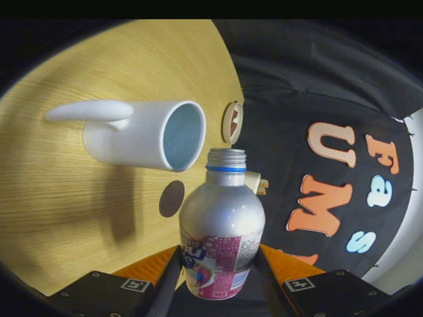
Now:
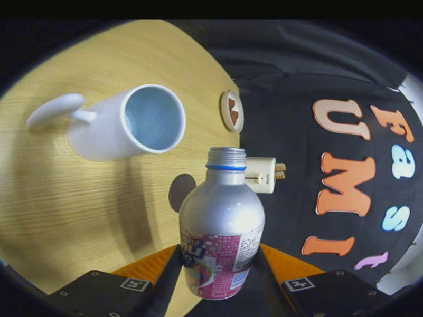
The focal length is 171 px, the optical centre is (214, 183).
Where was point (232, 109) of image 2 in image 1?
[233, 120]
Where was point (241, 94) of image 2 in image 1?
[244, 106]
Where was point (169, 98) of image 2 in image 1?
[197, 113]
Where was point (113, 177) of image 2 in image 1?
[116, 179]
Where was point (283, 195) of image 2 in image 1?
hidden
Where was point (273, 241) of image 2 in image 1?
hidden
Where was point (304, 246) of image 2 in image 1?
hidden
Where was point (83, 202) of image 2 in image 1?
[84, 203]
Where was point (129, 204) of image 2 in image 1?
[125, 206]
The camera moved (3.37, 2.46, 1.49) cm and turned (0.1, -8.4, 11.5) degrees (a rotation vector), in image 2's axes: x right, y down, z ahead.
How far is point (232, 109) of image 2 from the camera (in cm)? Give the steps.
Match in image 1: (233, 120)
Lens distortion: too large to triangulate
Estimated depth ≈ 60.9 cm
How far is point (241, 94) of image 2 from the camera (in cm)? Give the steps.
Match in image 1: (244, 106)
Lens distortion: too large to triangulate
Estimated depth ≈ 86.2 cm
